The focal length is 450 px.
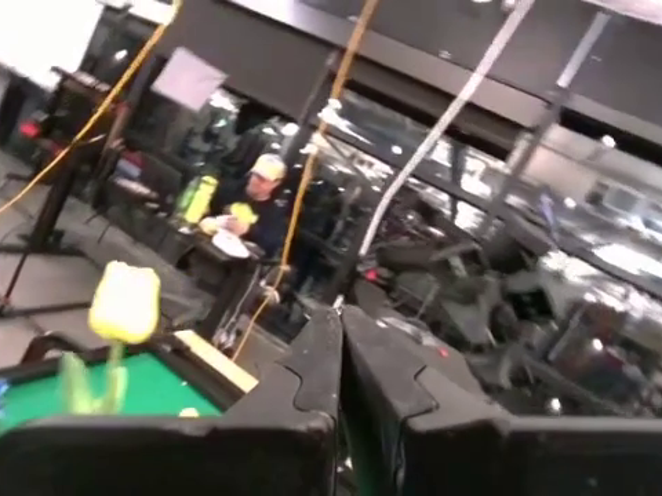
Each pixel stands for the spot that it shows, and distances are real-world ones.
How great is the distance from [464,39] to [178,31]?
216.8 cm

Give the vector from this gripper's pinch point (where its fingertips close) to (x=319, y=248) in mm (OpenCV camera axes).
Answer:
(-105, -14, 3463)

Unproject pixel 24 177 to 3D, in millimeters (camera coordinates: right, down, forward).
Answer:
(-2560, -593, 3513)

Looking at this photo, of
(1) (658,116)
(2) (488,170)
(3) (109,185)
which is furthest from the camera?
(2) (488,170)

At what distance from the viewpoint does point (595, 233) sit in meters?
3.091

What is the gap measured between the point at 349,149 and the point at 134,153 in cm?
162.6

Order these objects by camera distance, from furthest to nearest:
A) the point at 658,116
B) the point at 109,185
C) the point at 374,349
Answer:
the point at 658,116 > the point at 109,185 > the point at 374,349

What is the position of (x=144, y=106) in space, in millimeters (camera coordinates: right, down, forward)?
(-1526, -1151, 3524)

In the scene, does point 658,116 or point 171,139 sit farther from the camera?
point 171,139

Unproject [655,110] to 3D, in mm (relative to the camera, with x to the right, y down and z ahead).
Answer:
(1838, -780, 2667)

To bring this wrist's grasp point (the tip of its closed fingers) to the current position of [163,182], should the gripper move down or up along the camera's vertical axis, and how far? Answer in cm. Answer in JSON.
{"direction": "up", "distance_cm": 37.5}

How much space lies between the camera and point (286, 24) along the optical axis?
10.737ft

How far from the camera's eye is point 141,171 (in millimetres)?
2396

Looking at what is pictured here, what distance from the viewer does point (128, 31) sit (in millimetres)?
3413

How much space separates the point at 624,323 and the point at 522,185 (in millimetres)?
1107

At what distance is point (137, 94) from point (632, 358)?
4.065 metres

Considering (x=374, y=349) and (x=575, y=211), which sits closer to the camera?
(x=374, y=349)

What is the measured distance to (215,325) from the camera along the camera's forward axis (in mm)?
2376

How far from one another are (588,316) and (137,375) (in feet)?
10.308

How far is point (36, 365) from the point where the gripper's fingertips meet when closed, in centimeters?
62.3

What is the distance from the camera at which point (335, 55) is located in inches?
126.60

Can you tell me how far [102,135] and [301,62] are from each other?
1.663 metres

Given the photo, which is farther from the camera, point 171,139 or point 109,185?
point 171,139

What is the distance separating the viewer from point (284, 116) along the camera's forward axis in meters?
3.411

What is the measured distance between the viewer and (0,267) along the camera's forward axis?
2.292 m

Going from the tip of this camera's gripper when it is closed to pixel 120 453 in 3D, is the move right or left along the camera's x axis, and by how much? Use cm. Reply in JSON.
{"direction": "left", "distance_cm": 1.9}

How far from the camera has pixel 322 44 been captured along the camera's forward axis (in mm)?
3239
